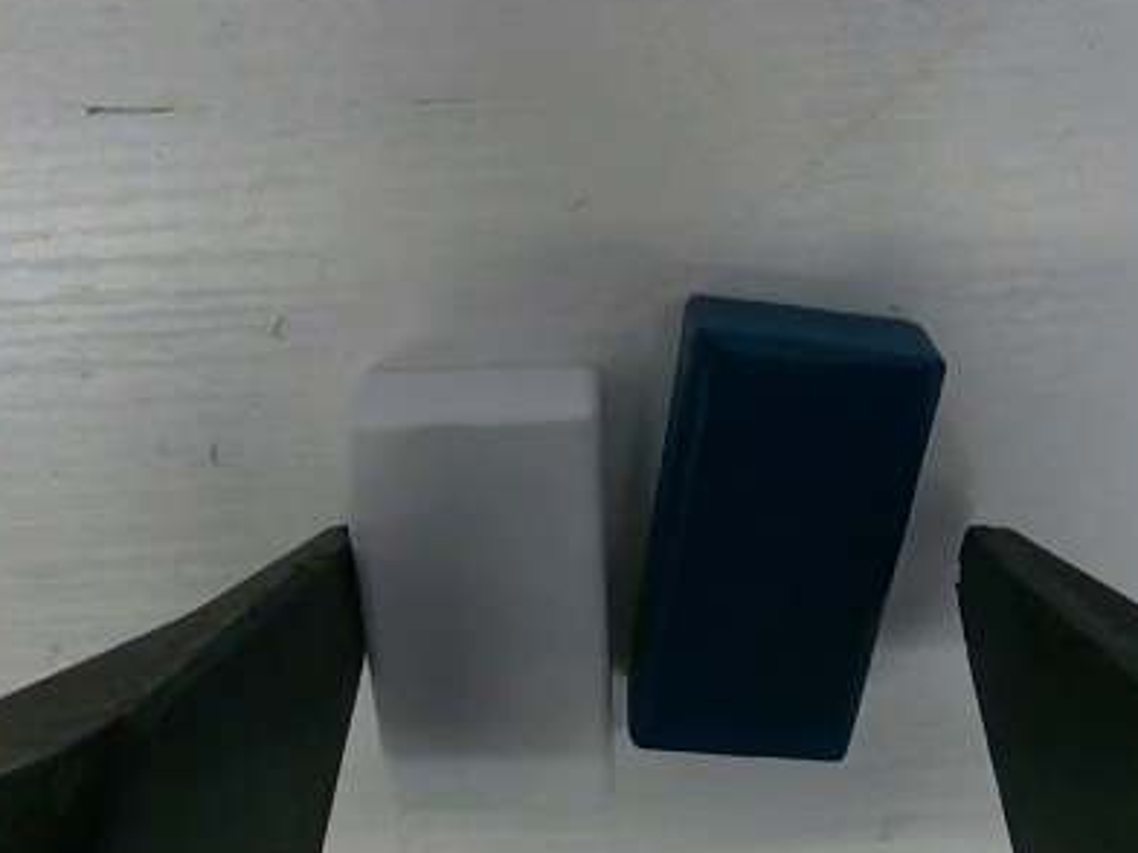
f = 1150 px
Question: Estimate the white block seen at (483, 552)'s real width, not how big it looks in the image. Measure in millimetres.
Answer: 29 mm.

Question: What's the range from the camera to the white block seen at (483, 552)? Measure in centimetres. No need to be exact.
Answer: 13 cm.

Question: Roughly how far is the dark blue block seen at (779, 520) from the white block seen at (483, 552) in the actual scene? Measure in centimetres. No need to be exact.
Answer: 4 cm.

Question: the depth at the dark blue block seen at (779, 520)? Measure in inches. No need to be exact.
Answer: 5 in.

